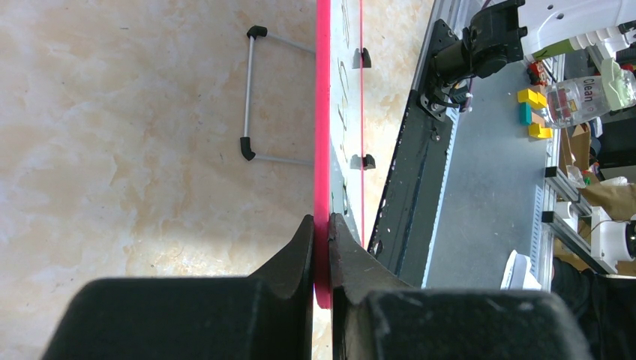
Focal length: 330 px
What's the depth to the point at (478, 161)?
=> approximately 639 mm
how far away is the point at (245, 248) from the point at (209, 336)
=> approximately 316 mm
At what distance from the camera does the point at (91, 181) appear?
=> approximately 270 mm
How far from the point at (478, 161) is the point at (553, 139)?
=> approximately 422 mm
What is the distance between the camera and the point at (209, 336)?
=> approximately 39 mm
What depth would a depth sensor at the camera report for the point at (191, 52)?
=> approximately 331 mm
